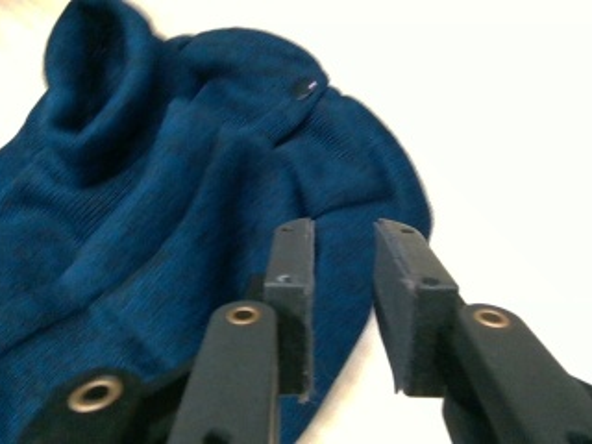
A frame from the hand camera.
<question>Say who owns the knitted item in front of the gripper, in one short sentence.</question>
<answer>I can't tell who owns it from the photo.</answer>
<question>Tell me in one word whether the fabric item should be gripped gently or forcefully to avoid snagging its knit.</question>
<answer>Gently</answer>
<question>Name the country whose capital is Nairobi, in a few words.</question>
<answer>It's Kenya.</answer>
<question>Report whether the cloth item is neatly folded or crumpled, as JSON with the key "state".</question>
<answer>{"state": "crumpled"}</answer>
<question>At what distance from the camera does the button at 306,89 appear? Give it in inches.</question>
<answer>7.5 inches.</answer>
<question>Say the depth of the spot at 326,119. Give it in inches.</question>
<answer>7.3 inches.</answer>
